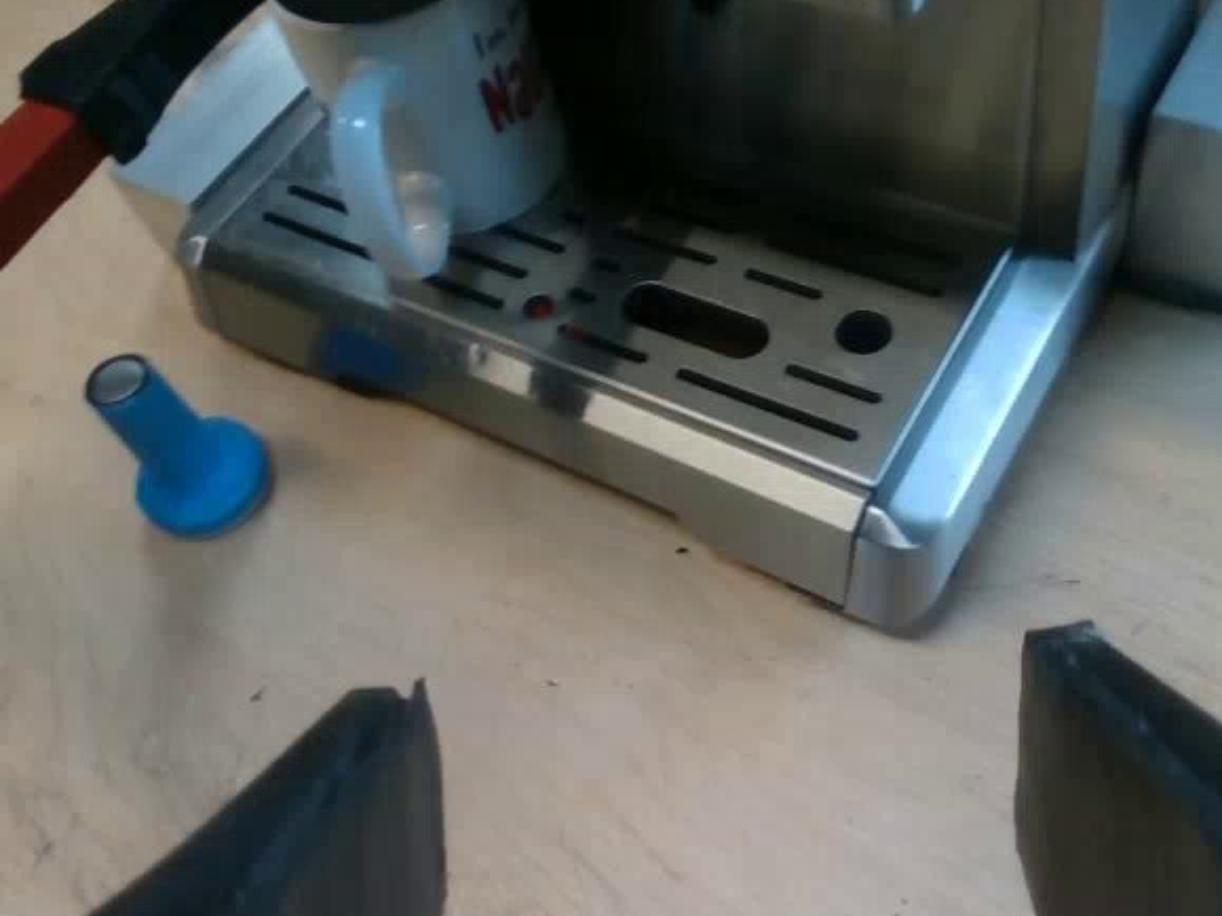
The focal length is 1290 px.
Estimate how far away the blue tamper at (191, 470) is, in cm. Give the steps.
Physical size ≈ 7.2 cm
Endpoints: (87, 401), (254, 511)
Apparent size = √((254 - 87)² + (511 - 401)²) = 200 px
Depth = focal length × physical size / apparent size = 1290 × 7.2 / 200 = 46.4 cm
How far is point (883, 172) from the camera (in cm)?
44.4
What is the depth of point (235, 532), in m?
0.489
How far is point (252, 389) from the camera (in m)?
0.528
